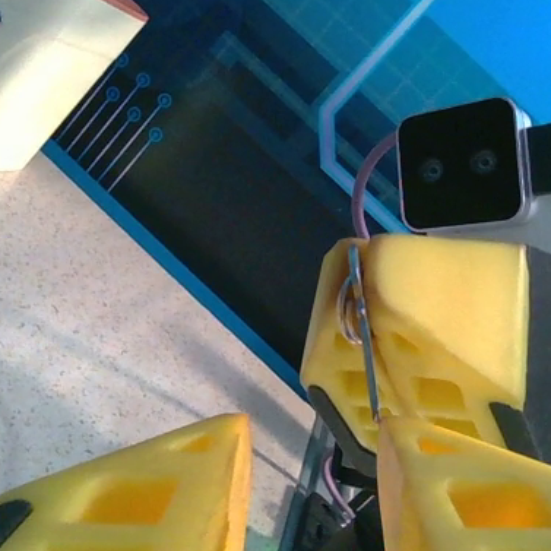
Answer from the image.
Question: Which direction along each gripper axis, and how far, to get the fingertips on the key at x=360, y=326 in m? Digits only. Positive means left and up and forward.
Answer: (-0.009, +0.010, +0.020)

